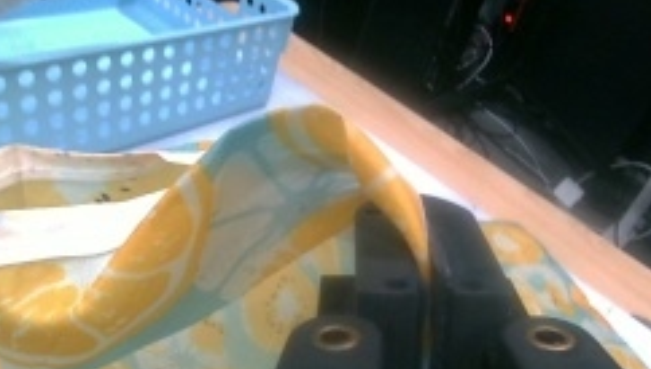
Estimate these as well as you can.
### Which is farther out, the surface at (480, 22) or the surface at (76, 117)?
The surface at (480, 22)

### Which one is closer to the lens, the surface at (332, 30) or the surface at (200, 17), in this image?
The surface at (200, 17)

### Which one is farther, camera-wise: the surface at (574, 90) or the surface at (509, 200)?
The surface at (574, 90)

### Please give distance of the surface at (200, 17) from the surface at (480, 22).
1.53 m

### i need the depth for the surface at (423, 12)
1.53 m

